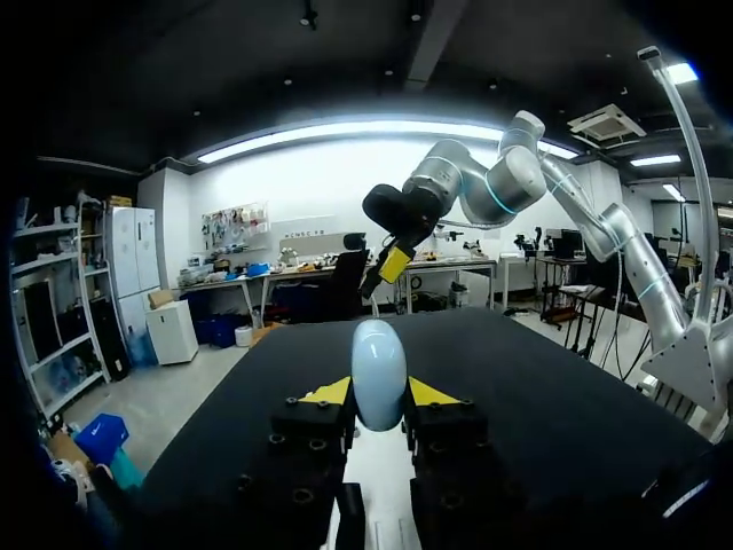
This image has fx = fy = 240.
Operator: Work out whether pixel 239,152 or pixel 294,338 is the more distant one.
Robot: I think pixel 239,152.
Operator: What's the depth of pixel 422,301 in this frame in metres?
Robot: Somewhere near 2.79 metres.
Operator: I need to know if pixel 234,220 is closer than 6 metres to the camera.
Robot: yes
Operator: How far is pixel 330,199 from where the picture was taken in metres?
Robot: That's 2.93 metres.
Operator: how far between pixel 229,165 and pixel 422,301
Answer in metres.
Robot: It comes to 3.39 metres.
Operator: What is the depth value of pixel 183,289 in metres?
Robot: About 2.37 metres.
